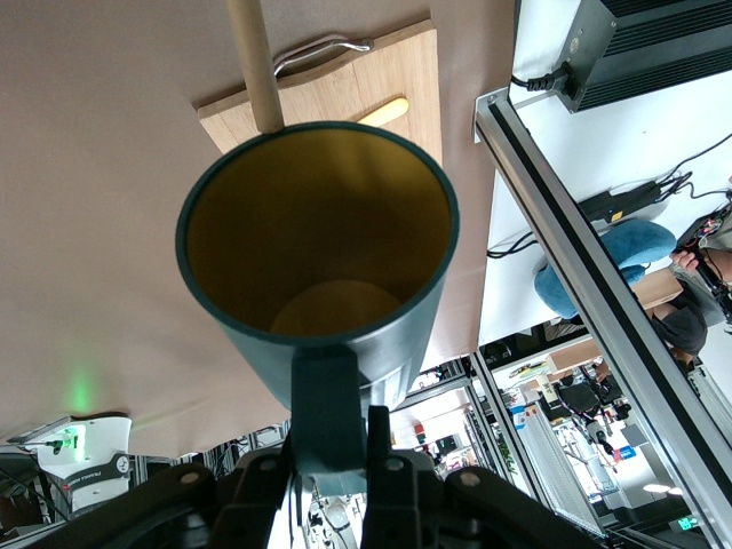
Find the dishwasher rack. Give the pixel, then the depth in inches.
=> can't see any dishwasher rack
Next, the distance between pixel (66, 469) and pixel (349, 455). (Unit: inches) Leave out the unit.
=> 46.1
